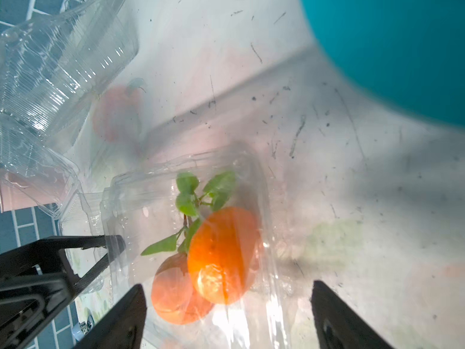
Q1. What is the lateral distance, with direction, from the gripper tips to the orange seen at [225, 248]? [centimeters]
A1. 0.1 right

Q2. How far is it, along the gripper's heading, from the fingertips to the orange seen at [225, 248]? [centimeters] Leave out the unit.
A2. 3.8

